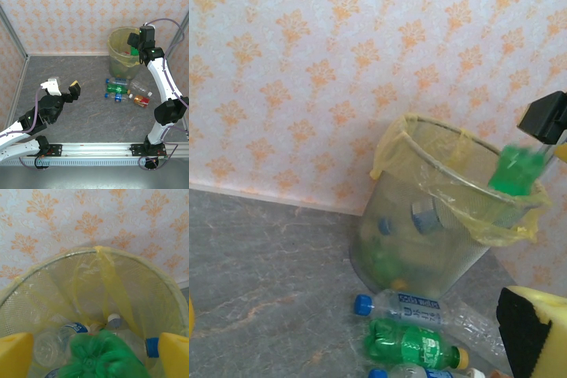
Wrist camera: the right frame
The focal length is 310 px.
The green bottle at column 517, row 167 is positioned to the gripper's right.
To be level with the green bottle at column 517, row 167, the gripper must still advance 335 mm.
